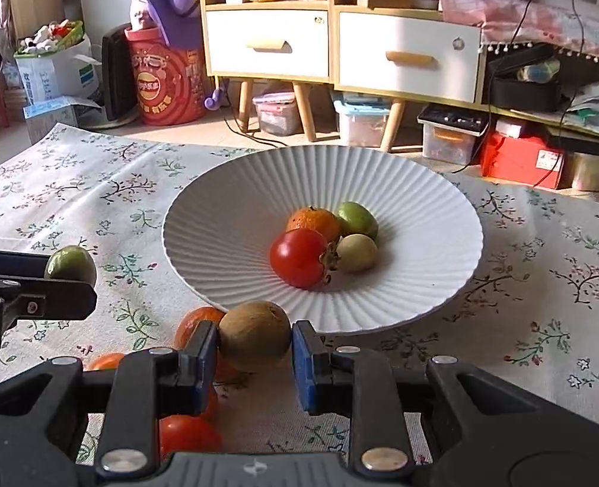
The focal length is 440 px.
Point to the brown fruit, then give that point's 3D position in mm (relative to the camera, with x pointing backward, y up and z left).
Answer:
(255, 335), at (-142, -30, 14)

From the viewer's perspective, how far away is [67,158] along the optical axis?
456 mm

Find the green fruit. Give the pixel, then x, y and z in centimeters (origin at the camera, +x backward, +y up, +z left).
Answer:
(72, 263), at (-18.3, -1.0, 10.4)

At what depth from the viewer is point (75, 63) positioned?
1386 mm

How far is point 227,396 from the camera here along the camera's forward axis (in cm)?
21.4

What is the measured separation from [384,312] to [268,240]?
0.384 ft

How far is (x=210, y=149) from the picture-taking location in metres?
0.459

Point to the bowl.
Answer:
(423, 205)

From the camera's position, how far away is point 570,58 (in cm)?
86.7

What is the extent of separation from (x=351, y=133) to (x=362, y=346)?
3.455 feet

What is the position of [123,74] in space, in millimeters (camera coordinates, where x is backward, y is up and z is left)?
(-1314, 566, 578)

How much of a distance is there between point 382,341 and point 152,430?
194mm

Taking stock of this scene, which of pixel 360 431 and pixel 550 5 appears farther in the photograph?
pixel 550 5

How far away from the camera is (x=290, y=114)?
125.1cm

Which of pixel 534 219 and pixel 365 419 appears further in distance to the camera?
pixel 534 219

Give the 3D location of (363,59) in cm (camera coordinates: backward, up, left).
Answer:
(-104.4, 46.1, -17.1)

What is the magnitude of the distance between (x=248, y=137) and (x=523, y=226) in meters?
1.055

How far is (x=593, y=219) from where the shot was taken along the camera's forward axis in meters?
0.337

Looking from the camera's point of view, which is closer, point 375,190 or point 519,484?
point 519,484

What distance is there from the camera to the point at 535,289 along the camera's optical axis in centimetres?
27.3
